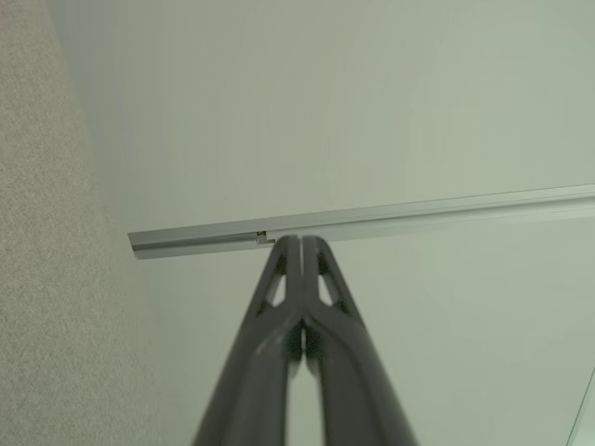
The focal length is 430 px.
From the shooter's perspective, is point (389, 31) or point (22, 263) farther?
point (389, 31)

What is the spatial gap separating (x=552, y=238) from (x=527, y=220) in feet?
0.258

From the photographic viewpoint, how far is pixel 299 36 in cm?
63.0

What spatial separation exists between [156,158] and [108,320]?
1.335 feet

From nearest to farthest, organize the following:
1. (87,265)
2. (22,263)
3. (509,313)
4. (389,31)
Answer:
1. (22,263)
2. (87,265)
3. (389,31)
4. (509,313)

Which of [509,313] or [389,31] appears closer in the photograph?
[389,31]

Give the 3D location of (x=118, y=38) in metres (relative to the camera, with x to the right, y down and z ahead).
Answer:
(-0.255, -0.265, 0.620)

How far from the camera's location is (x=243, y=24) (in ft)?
2.032

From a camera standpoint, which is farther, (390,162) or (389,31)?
(390,162)

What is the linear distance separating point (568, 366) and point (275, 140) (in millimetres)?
895

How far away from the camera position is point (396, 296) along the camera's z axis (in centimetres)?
88.1

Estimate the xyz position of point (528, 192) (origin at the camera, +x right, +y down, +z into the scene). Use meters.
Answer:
(0.415, -0.055, 0.759)

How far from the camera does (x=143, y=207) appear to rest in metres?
0.760

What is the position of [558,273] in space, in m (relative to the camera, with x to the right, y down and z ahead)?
(0.539, 0.105, 0.871)

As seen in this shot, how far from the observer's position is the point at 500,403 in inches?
41.96

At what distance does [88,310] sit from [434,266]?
0.672 meters

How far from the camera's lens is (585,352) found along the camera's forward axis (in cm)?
99.4

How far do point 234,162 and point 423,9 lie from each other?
37.2 cm

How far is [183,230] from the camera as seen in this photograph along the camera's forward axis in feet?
2.605

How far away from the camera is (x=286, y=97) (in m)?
0.675

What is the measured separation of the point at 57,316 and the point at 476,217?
0.697 m

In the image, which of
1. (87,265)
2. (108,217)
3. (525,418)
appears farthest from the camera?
(525,418)

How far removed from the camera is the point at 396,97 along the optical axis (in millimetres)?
677
